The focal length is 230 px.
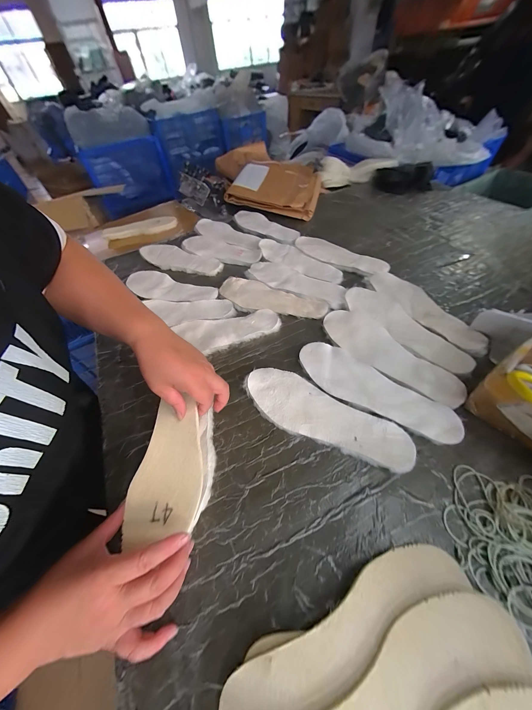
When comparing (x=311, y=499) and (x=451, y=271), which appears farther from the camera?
(x=451, y=271)

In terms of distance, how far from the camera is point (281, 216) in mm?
788

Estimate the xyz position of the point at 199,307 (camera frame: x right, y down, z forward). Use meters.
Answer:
(-0.150, -0.104, 0.523)

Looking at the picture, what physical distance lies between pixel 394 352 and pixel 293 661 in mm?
409

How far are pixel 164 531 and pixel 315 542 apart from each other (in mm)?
175

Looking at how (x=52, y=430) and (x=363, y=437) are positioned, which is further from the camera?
(x=363, y=437)

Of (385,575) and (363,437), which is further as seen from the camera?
(363,437)

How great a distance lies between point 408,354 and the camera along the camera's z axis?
1.375 ft

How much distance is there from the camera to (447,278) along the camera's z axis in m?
0.568

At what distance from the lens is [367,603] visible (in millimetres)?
219

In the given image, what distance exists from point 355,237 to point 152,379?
27.67 inches

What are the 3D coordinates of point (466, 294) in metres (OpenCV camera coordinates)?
(0.441, -0.131, 0.526)

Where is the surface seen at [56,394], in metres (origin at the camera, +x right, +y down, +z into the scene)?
(-0.203, 0.039, 0.222)

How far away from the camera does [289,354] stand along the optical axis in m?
0.451

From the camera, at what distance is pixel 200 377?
0.298 m

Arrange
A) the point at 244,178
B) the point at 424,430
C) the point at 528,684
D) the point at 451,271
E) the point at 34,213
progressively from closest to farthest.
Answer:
the point at 528,684, the point at 34,213, the point at 424,430, the point at 451,271, the point at 244,178

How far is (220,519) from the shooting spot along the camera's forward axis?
0.288m

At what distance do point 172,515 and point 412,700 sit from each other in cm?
25.7

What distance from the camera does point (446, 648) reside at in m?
0.198

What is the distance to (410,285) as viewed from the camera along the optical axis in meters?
0.535

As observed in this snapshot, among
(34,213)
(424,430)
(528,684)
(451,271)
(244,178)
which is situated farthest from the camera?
(244,178)

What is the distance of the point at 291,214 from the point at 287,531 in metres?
0.848

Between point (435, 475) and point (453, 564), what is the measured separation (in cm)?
9.3
